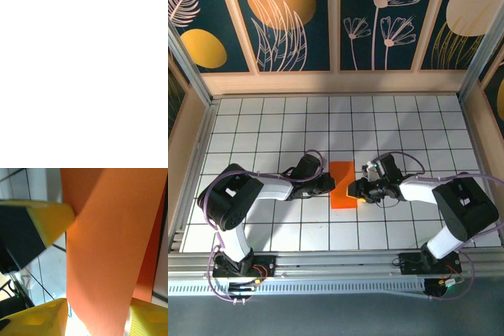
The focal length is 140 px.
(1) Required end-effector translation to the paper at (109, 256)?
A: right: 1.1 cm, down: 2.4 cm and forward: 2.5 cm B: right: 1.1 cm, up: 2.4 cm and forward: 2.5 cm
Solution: B
